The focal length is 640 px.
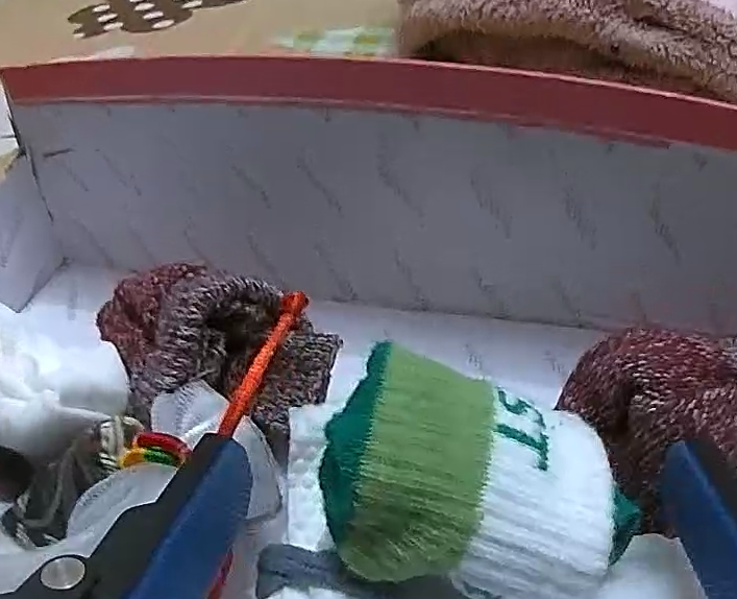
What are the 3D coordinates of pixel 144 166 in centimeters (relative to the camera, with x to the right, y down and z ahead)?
(-8.1, -4.6, 21.6)

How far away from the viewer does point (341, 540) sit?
116 millimetres

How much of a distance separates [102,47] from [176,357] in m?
0.449

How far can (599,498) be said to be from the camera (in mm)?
109

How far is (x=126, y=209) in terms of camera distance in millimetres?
231

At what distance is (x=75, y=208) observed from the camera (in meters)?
0.238

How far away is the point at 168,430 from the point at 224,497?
0.040 metres

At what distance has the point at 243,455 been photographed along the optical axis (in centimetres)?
11.7

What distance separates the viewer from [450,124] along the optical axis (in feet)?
0.569

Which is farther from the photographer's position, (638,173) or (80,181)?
(80,181)

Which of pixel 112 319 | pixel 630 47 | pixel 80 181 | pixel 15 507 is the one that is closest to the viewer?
pixel 15 507

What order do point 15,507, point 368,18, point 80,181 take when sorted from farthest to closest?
point 368,18
point 80,181
point 15,507

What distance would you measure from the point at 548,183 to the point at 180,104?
11.8 centimetres

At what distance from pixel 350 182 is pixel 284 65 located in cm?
4.2

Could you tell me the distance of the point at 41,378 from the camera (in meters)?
0.154

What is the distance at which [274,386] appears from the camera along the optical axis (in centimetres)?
16.0

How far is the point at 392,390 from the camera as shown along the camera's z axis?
0.390 feet

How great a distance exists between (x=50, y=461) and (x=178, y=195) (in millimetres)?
107

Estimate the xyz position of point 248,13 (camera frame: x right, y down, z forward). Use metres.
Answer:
(-0.112, -0.248, 0.520)

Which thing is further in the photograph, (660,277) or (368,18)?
(368,18)

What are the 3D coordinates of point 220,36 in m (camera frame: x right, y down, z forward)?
(-0.124, -0.208, 0.478)

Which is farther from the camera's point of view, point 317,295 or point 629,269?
point 317,295

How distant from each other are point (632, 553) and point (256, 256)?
0.530 feet
